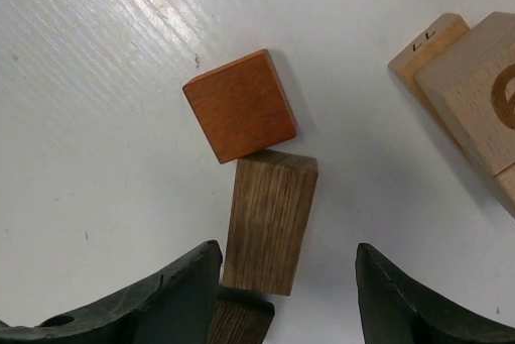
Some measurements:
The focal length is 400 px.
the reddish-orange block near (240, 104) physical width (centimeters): 3.1
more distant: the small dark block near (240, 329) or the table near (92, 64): small dark block
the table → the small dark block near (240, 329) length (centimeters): 12.1
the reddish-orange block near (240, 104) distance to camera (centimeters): 13.1
